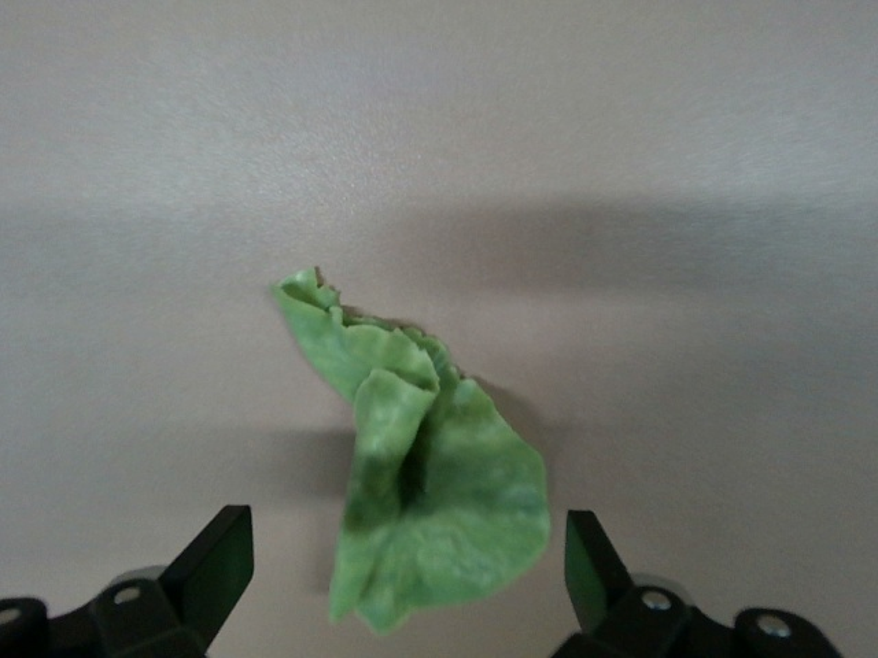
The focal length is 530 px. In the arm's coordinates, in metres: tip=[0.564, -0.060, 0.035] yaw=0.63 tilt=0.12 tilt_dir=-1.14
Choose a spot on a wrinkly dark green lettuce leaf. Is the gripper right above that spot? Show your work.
Wrinkly dark green lettuce leaf: pixel (420, 473)
Spot straight below the gripper: (416, 490)
Offset right in the image: about 0.001 m
Offset up in the image: about 0.007 m
Image right, in the arm's axes = (cos(yaw), sin(yaw)) = (cos(0.63), sin(0.63)) = (0.808, 0.589)
Image up, in the arm's axes = (-sin(yaw), cos(yaw)) = (-0.589, 0.808)
Move = offset right * image right + offset up * image up = 0.001 * (0.808, 0.589) + 0.007 * (-0.589, 0.808) = (-0.003, 0.006) m
Goal = tip + move = (0.564, -0.060) + (-0.003, 0.006) = (0.561, -0.054) m
Distance to move = sqrt((-0.003)^2 + 0.006^2) = 0.007 m
Lined up (within 0.02 m)? 0.007 < 0.02, so yes
